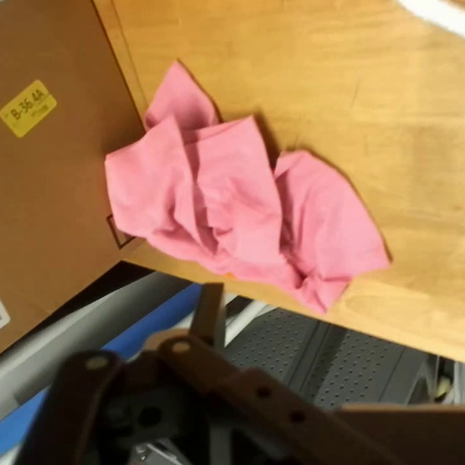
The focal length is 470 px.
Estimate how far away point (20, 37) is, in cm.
38.2
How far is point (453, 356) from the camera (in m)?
0.433
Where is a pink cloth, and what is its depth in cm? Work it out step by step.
Position in the image: (277, 228)
Edges: (140, 140), (349, 283)
Span in the image = √((349 − 140)² + (283 − 140)²) = 253 px
Real span ≈ 23.0 cm
Depth = focal length × real span / span in the image = 470 × 23.0 / 253 = 42.7 cm
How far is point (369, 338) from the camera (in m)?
1.244
